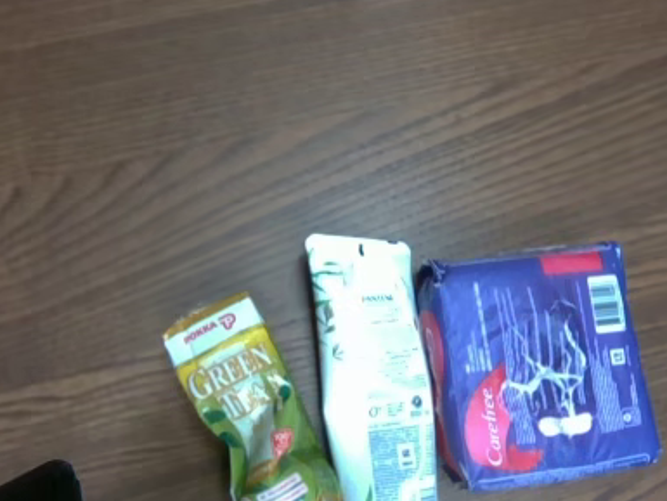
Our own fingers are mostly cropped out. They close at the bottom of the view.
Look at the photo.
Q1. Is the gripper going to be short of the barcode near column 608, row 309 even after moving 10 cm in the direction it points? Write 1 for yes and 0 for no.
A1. 1

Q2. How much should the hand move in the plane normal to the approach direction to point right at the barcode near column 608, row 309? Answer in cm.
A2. 13.9 cm to the right; 7.6 cm down

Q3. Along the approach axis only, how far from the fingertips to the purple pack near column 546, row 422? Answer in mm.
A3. 174 mm

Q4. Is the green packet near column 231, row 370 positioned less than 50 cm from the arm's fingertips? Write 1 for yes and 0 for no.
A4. 1

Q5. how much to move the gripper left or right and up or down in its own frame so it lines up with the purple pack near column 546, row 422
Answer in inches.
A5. 3.9 in to the right; 4.9 in down

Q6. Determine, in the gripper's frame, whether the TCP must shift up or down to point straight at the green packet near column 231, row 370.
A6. down

